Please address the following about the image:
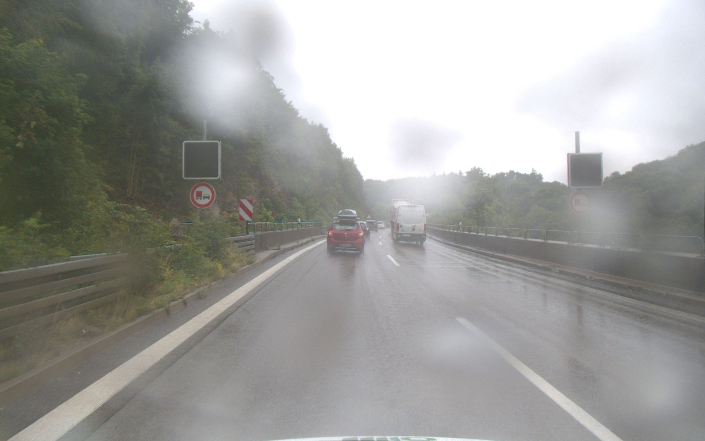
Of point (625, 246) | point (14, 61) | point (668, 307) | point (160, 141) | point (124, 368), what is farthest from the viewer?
point (625, 246)

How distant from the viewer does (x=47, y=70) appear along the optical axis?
544 inches

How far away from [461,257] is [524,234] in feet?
67.6

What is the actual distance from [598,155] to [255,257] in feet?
41.3

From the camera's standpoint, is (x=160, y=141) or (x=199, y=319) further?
(x=160, y=141)

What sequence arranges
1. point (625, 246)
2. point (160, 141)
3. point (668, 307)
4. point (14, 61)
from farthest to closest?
point (625, 246)
point (160, 141)
point (14, 61)
point (668, 307)

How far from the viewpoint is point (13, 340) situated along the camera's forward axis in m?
6.23

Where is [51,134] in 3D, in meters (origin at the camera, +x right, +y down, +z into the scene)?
(-6.42, -1.64, 12.40)

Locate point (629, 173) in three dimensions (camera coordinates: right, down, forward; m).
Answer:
(8.64, -1.31, 18.85)

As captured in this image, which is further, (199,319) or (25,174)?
(25,174)

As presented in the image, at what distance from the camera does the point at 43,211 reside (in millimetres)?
13367

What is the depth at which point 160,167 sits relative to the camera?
679 inches

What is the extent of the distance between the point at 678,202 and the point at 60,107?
686 inches

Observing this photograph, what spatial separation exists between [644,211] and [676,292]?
714cm

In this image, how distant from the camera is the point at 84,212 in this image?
45.3 feet

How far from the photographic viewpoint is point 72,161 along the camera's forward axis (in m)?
14.1

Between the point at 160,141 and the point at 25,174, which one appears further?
the point at 160,141

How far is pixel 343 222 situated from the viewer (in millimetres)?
26194

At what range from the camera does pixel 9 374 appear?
17.6ft

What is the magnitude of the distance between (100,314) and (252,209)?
45.6ft

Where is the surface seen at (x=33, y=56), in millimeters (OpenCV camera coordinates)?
(-7255, -3422, 13250)

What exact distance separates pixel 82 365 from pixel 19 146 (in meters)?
7.58

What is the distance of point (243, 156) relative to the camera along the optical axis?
58.5ft
